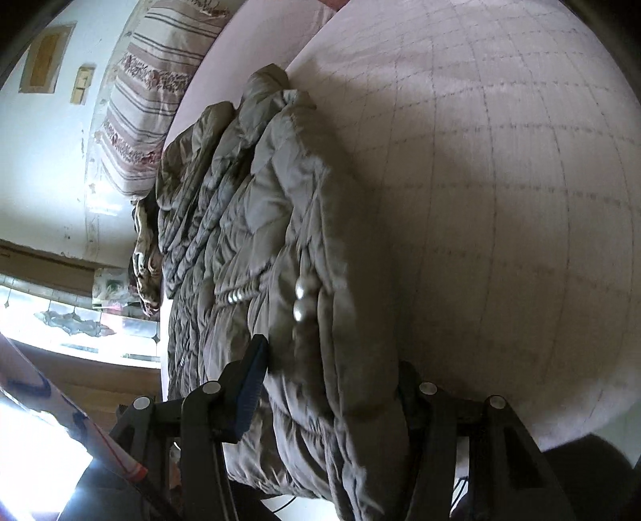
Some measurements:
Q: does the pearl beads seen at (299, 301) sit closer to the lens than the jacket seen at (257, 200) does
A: yes
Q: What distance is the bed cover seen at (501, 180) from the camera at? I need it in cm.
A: around 8 centimetres
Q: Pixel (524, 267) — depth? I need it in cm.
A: around 7 centimetres
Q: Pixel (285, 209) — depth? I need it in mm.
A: around 175 millimetres
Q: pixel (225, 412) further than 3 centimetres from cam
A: yes
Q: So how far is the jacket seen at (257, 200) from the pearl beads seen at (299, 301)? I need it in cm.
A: around 13 centimetres
